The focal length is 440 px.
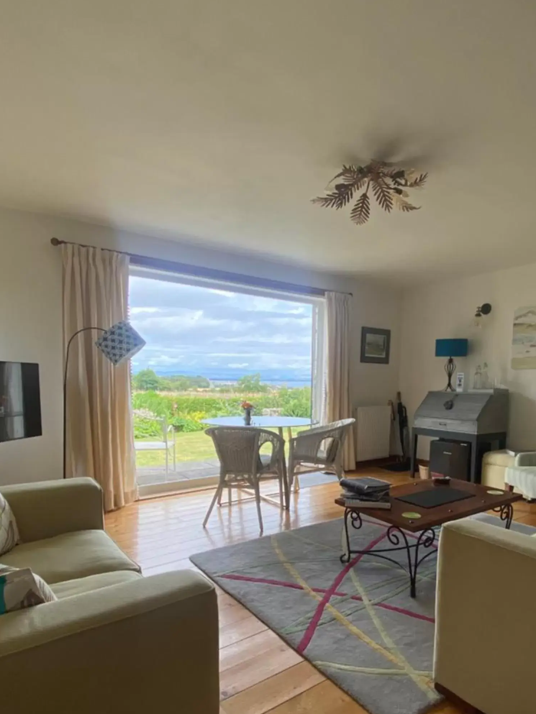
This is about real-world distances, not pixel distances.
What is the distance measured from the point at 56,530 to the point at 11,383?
1370 mm

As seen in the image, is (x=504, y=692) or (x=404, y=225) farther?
(x=404, y=225)

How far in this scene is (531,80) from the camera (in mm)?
1828

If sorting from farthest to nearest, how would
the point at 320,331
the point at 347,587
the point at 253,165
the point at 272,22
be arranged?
the point at 320,331 > the point at 253,165 > the point at 347,587 > the point at 272,22

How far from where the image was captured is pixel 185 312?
4504 millimetres

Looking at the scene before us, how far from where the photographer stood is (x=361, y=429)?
5377 mm

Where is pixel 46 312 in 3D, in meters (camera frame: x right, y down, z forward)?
(-1.69, -0.30, 3.71)

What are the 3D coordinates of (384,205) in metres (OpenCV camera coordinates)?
(0.70, -0.87, 2.75)

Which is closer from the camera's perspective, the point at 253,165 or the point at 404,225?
the point at 253,165

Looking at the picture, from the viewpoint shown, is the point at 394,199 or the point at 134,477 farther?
the point at 134,477

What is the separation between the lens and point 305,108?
6.98ft

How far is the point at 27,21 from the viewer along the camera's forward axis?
178 centimetres

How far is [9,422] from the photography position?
2.97 m

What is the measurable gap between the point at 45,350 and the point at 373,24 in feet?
10.2

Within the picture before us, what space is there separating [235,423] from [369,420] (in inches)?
86.5

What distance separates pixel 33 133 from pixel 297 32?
4.79ft

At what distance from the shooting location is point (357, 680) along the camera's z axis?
1475mm

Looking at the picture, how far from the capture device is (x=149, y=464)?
4.49m

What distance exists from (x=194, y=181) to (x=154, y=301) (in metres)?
1.63

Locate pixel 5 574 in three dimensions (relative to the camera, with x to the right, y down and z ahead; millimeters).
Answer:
(-591, 499, 994)

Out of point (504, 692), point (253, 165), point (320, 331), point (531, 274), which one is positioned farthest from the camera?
point (320, 331)

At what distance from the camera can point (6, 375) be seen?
3.01m

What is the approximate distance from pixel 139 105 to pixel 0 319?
6.92 ft
